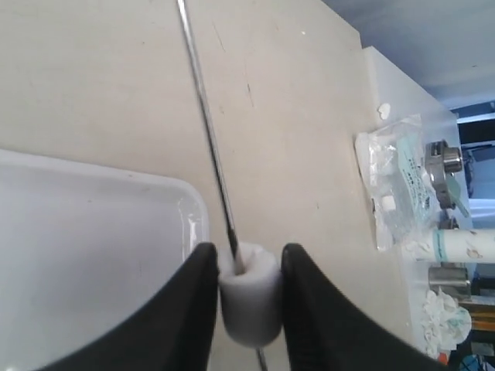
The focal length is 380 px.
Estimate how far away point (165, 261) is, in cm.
26.2
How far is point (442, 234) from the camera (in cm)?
78.7
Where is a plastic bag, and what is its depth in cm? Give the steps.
Pixel: (390, 152)
Endpoints: (386, 126), (411, 239)
Size in pixels = sqrt((411 - 386)**2 + (239 - 126)**2) = 116 px
True size ~ 22.0 cm
Distance = focal length * true size / size in pixels = 380 * 22.0 / 116 = 72.1 cm
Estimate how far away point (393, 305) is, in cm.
67.2
